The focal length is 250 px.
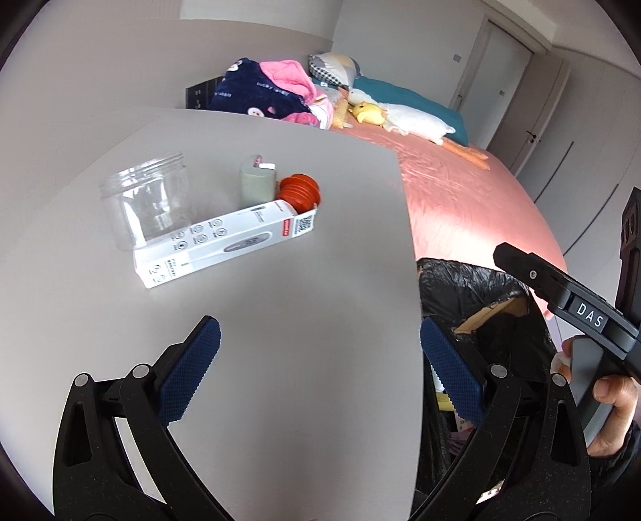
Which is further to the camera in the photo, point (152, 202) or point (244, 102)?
point (244, 102)

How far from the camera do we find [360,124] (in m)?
1.31

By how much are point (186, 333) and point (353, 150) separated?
0.37 metres

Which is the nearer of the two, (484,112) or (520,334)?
(520,334)

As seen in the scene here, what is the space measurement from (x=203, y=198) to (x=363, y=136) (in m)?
1.14

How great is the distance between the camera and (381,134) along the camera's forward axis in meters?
1.27

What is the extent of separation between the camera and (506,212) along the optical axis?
1.08 meters

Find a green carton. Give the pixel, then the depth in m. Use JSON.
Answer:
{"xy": [257, 182], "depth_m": 0.197}

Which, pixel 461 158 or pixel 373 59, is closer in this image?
pixel 461 158

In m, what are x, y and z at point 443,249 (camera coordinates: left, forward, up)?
(-0.502, 0.937, 0.025)

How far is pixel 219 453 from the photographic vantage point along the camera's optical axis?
10.7 cm

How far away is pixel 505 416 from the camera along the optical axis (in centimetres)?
4.2

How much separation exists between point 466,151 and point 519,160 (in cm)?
135.3

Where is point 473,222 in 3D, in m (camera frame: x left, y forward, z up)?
(-0.653, 0.914, 0.140)

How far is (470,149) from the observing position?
1.44 m

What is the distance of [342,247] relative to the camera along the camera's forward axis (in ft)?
0.79

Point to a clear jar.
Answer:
[146, 204]

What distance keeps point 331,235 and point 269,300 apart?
0.10 meters

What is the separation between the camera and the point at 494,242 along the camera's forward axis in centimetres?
89.4
